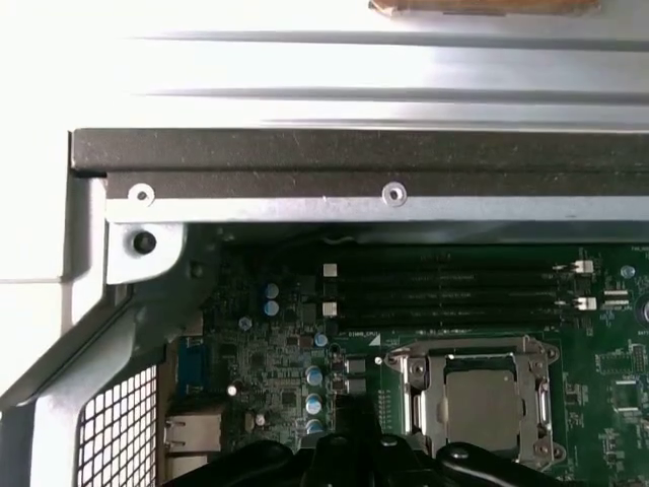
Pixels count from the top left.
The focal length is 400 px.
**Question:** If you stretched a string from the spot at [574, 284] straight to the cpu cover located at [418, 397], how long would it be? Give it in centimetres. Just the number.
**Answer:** 10.8

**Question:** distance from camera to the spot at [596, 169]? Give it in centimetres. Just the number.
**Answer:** 8.4

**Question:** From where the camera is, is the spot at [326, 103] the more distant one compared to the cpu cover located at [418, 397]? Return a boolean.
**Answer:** True

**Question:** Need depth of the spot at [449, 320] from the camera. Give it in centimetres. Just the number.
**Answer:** 22.8

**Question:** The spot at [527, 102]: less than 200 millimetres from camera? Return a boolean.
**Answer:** False

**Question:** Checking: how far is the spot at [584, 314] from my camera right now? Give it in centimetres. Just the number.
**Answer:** 23.3

